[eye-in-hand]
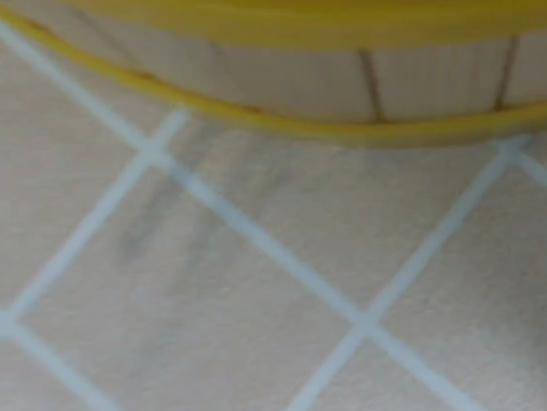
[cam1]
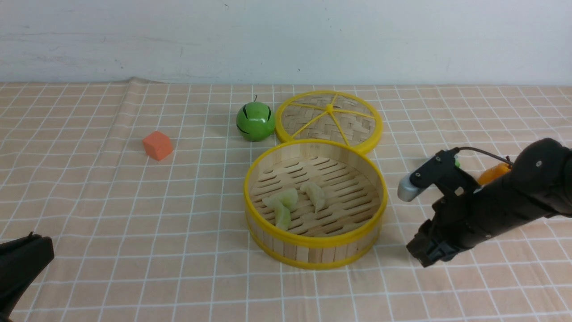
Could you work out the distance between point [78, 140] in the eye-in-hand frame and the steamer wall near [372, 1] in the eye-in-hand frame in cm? 8.8
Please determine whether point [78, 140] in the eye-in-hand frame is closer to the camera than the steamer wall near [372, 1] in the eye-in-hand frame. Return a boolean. false
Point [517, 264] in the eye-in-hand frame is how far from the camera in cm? 15.0
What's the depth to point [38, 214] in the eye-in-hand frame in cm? 16.7
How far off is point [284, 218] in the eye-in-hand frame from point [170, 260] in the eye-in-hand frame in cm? 2.2
